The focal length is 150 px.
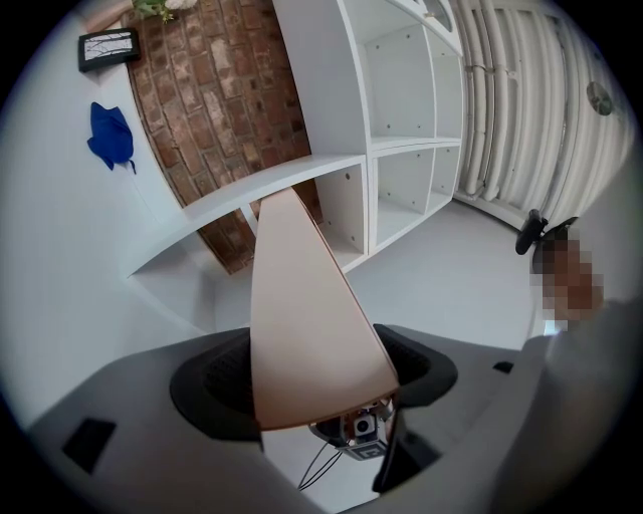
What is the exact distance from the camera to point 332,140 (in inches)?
12.75

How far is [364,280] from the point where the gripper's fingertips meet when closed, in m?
0.698

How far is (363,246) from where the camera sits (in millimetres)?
418

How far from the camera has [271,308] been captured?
9.5 cm

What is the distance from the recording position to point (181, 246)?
1.165 ft

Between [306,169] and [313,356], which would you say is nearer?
[313,356]

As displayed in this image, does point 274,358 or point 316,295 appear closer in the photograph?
point 274,358

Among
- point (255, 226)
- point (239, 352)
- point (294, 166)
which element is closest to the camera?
point (239, 352)

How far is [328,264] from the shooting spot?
0.354 ft

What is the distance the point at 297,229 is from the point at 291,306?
0.069 meters

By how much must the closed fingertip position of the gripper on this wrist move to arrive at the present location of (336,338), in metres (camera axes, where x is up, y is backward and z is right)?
(0.008, 0.034, 0.000)

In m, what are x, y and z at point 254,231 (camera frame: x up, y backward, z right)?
(0.039, -0.239, -0.109)

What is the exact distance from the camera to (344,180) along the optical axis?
13.55 inches

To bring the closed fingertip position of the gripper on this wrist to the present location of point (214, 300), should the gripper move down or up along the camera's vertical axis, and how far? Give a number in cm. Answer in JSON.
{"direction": "down", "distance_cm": 9.0}

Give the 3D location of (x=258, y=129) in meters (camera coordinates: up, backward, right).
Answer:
(0.389, -0.369, -0.190)

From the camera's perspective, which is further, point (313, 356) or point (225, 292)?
point (225, 292)

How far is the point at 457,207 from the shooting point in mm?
1100

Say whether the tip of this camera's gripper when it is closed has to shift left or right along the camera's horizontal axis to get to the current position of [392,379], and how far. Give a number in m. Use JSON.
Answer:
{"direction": "right", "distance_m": 0.026}

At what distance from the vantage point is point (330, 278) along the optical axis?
10.1 cm

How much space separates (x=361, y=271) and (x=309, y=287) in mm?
751

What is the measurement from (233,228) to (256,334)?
1.682 ft

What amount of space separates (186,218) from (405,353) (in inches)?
13.06

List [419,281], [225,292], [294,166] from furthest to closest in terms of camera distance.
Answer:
[419,281], [225,292], [294,166]

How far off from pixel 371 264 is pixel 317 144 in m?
0.657

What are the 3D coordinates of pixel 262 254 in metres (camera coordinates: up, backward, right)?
(0.000, -0.123, -0.048)

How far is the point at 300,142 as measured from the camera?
0.453 m

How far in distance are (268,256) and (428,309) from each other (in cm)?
73.8
